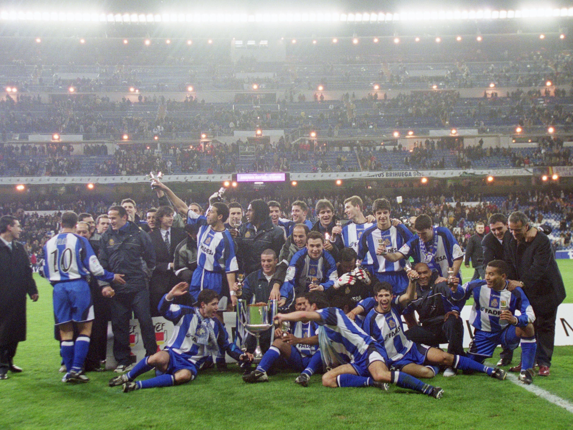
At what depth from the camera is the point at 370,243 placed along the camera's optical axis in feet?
21.3

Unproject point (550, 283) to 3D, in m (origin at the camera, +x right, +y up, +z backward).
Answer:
(3.10, -0.81, -5.57)

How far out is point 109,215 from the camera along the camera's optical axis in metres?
6.25

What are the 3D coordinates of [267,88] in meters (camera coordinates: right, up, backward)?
(-1.79, 12.01, -44.76)

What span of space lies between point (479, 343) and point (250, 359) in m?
2.87

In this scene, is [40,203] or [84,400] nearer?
[84,400]

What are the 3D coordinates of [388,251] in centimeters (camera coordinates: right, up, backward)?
(139, -49, -638)

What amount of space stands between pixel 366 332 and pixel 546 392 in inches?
74.9

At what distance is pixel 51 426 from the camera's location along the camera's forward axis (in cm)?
412

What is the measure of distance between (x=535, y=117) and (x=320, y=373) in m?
40.1

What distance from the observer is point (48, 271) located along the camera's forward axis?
226 inches

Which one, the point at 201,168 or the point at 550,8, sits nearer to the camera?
the point at 201,168

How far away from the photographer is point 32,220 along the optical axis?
30.1 m

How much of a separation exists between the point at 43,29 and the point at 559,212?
167 ft

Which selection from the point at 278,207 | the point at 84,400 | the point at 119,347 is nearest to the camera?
the point at 84,400

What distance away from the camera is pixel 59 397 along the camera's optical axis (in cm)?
503

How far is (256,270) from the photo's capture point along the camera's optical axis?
6.90 m

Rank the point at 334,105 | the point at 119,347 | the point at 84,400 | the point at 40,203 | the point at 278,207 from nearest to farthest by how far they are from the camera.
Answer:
the point at 84,400, the point at 119,347, the point at 278,207, the point at 40,203, the point at 334,105

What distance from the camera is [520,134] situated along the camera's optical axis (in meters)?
38.0

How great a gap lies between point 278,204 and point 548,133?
3645cm

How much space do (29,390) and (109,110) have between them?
132ft

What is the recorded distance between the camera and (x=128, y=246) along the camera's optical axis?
20.3ft

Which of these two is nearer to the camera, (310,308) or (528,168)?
(310,308)
